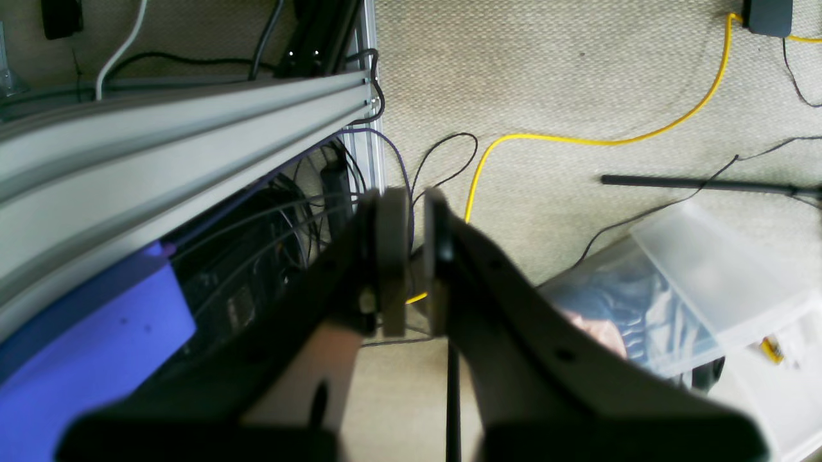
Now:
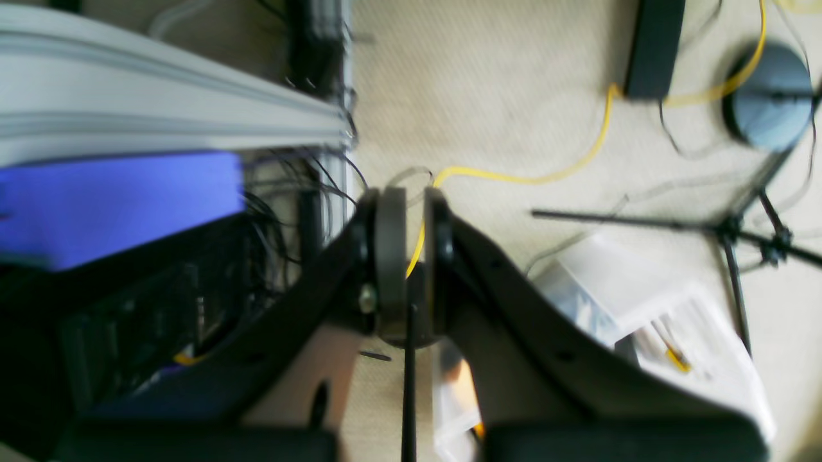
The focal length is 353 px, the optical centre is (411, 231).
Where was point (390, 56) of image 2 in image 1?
out of view
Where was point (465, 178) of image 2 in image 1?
[518, 141]
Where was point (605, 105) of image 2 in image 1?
[724, 33]
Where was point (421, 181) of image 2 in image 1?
[464, 149]
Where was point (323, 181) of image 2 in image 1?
[348, 159]
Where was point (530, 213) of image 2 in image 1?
[599, 179]
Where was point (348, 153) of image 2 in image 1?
[375, 121]
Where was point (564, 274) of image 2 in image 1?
[636, 249]
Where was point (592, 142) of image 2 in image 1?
[694, 86]
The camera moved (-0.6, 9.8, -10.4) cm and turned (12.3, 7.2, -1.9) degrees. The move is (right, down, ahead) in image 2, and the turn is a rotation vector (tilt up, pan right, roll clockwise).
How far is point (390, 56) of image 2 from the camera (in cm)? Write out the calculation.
In image 1: out of view, so can't triangulate
Depth ≈ 68.6 cm
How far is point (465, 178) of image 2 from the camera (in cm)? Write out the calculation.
In image 1: (518, 141)
Lens distortion: small
With the camera's turn undone = (518, 141) rotated by (-12.3, -7.2, 1.9) degrees = (470, 223)
Parallax in y = 223 - 178 = 45 px
Pixels from centre = 223 - 231 = -8 px
Depth = (focal length × move down - pixels from centre × move ahead) / parallax = (353 × 9.8 - (-8) × (-10.4)) / 45 = (3459.4 - 83.2) / 45 = 3376.2 / 45 = 75.0 cm
